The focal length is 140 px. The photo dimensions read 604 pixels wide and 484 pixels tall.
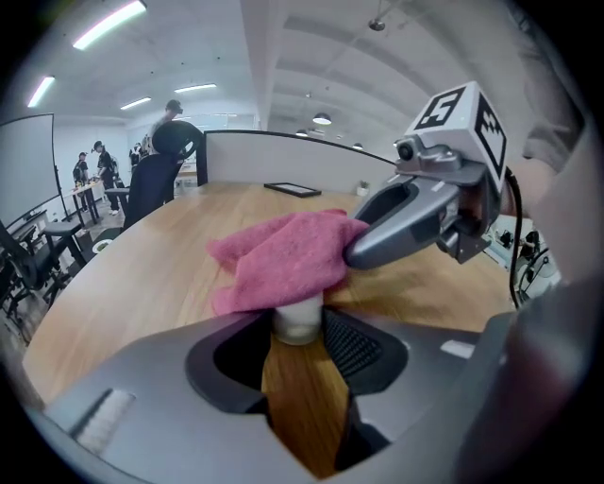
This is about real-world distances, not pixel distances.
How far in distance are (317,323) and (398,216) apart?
99 mm

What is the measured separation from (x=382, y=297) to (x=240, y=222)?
0.868 feet

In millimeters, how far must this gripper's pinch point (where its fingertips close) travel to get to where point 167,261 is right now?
183

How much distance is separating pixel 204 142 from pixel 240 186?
1.015 ft

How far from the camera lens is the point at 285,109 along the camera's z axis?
416.9cm

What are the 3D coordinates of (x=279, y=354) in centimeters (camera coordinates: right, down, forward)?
(-1.4, 8.5, 8.9)

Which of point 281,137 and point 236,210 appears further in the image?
point 281,137

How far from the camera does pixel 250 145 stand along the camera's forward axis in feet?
1.865

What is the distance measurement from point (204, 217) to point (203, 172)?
20.52 inches

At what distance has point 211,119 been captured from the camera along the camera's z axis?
11.377 ft

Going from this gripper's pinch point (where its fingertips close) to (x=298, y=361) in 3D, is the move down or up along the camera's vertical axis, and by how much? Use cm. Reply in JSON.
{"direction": "down", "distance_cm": 3.5}

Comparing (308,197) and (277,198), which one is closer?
(277,198)

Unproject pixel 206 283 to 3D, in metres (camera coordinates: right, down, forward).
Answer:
(-0.099, 0.046, 0.132)

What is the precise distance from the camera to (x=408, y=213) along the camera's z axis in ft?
0.284

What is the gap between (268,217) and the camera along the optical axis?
0.303 metres

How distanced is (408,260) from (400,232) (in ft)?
0.661

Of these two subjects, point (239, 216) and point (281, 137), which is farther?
point (281, 137)

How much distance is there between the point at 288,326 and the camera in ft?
0.309

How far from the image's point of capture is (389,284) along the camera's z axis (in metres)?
0.168

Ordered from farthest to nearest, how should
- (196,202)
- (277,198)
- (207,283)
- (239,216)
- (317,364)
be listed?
(277,198) > (196,202) > (239,216) > (207,283) > (317,364)

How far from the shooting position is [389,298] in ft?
0.481

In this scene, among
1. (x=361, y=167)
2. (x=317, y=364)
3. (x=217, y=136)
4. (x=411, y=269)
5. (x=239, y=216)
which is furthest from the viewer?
(x=361, y=167)

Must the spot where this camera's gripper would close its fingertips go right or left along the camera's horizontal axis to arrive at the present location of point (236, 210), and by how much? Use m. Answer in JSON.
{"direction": "left", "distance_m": 0.157}

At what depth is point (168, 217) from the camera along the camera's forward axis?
0.240 meters

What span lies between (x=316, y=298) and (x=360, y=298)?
2.53 inches

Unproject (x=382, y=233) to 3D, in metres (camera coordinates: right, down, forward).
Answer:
(0.059, -0.004, 0.092)

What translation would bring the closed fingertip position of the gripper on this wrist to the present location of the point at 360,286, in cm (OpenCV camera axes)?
(6.7, 0.4, 5.0)
